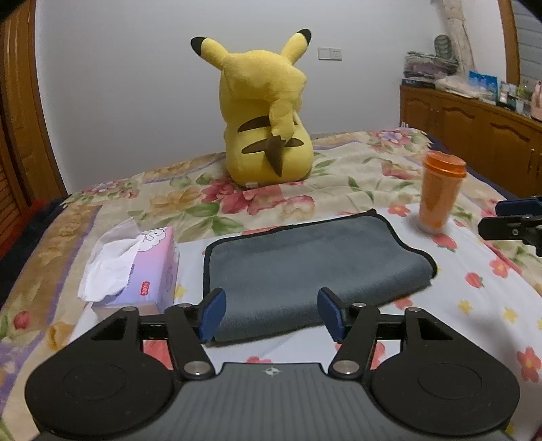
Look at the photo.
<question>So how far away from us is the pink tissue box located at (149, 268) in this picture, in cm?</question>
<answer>27 centimetres</answer>
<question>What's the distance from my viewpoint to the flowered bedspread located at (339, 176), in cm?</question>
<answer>63 centimetres</answer>
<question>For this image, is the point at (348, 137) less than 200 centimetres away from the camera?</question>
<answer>Yep</answer>
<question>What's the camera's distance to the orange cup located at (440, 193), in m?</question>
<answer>0.34 metres</answer>
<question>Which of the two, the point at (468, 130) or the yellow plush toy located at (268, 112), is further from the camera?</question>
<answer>The point at (468, 130)</answer>
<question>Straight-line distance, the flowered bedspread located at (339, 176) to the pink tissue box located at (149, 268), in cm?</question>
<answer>51 centimetres</answer>
